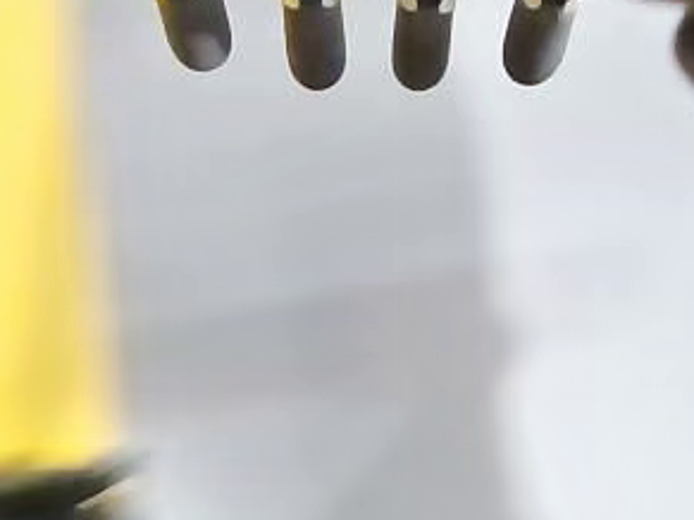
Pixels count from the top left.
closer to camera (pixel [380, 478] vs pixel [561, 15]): pixel [561, 15]
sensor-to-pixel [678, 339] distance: 68.0 centimetres
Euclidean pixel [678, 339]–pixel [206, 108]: 49.7 centimetres
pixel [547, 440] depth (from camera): 65.3 centimetres
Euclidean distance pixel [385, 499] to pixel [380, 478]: 1.9 centimetres
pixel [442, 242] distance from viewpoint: 66.5 centimetres
